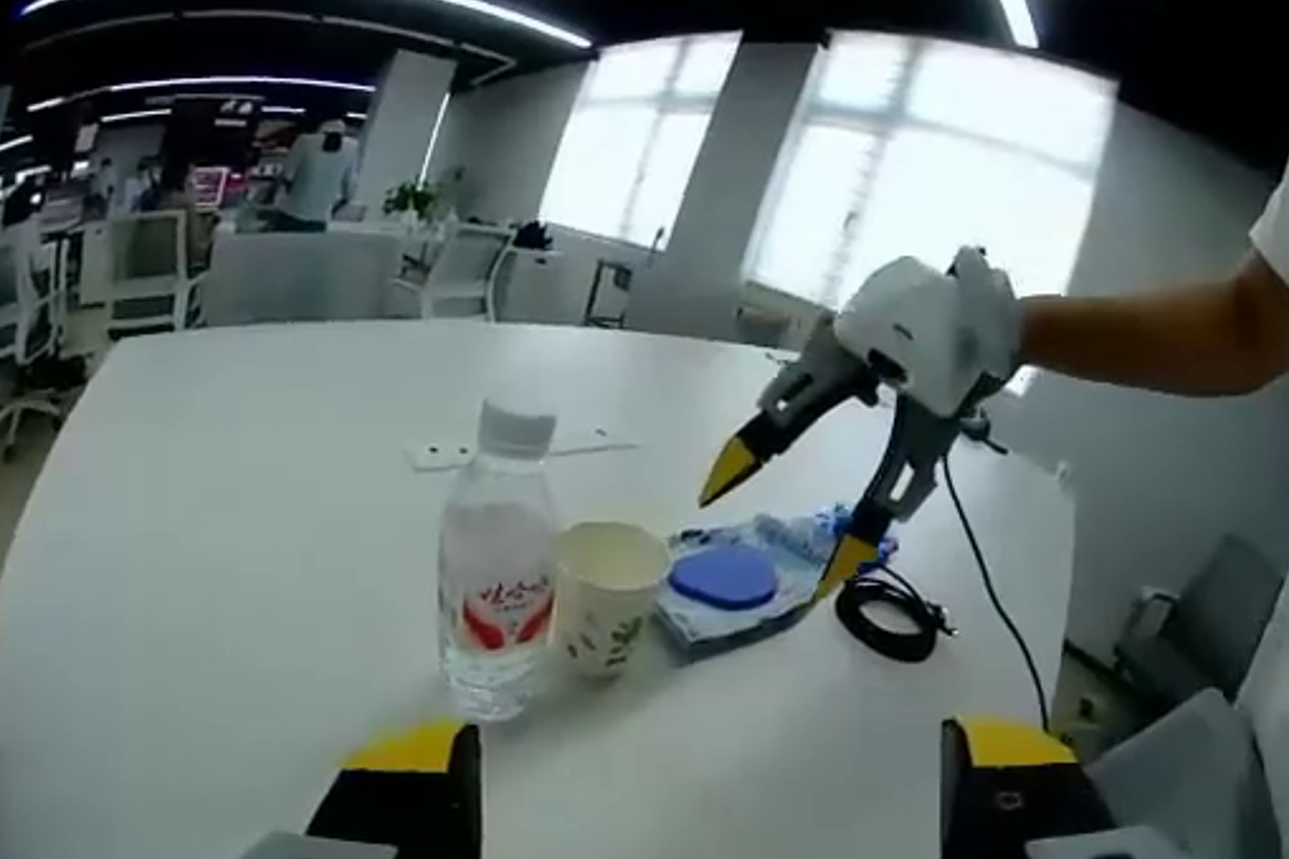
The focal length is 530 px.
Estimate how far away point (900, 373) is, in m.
0.240
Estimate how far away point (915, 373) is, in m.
0.230
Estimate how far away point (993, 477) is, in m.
1.203
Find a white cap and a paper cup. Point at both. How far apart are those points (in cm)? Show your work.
White cap: pixel (507, 434), depth ≈ 20.0 cm
Paper cup: pixel (609, 563), depth ≈ 33.3 cm
Difference across the image ≈ 7.0 cm
Depth difference = 33.3 - 20.0 = 13.3 cm
Total distance = sqrt(difference across the image^2 + depth difference^2) = sqrt(7.0^2 + 13.3^2) = 15.0 cm
